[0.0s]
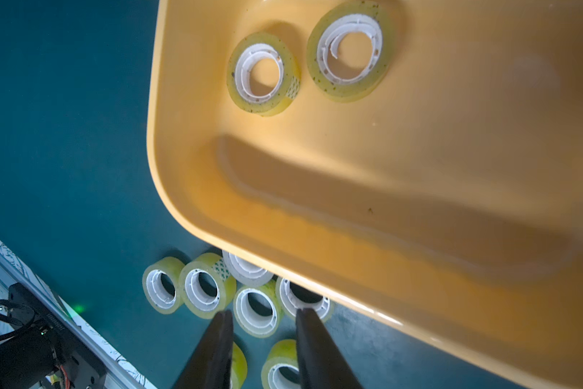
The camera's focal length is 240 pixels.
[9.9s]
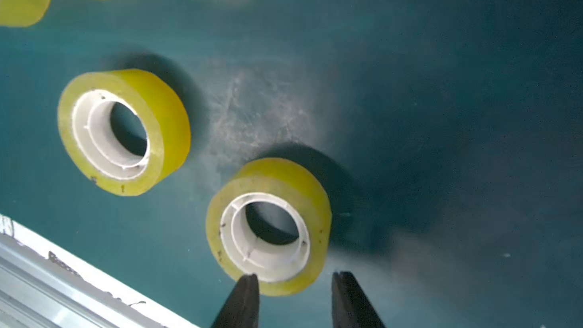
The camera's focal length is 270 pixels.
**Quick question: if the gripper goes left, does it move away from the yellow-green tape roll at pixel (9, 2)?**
no

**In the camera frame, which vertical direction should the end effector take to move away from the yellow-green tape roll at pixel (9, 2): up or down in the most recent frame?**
down

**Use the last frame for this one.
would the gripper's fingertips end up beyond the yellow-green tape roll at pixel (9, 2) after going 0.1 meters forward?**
yes

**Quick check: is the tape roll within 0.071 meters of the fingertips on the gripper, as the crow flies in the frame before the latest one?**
no

